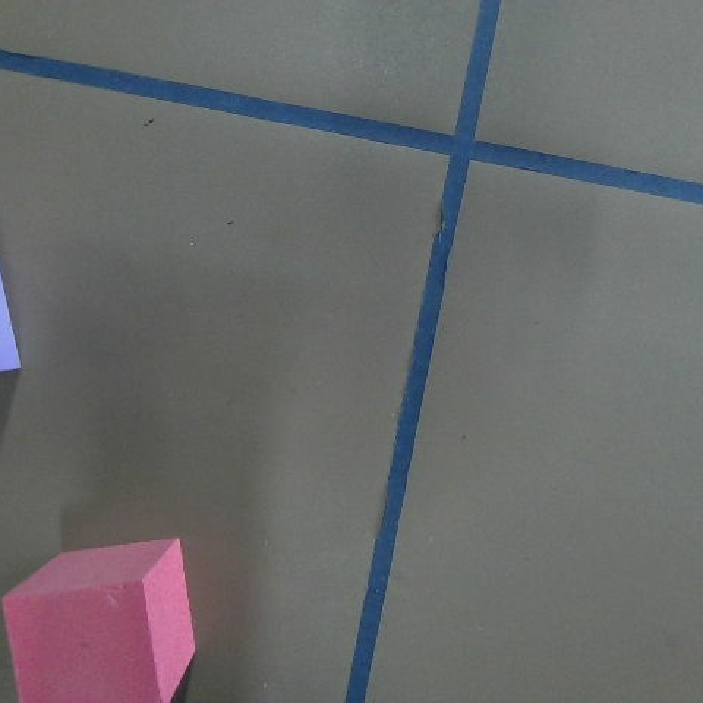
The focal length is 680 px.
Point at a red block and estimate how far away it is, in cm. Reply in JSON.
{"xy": [98, 623], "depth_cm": 28.8}
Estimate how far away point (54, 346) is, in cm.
34.5
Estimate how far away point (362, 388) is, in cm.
34.9
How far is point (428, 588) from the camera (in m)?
0.353
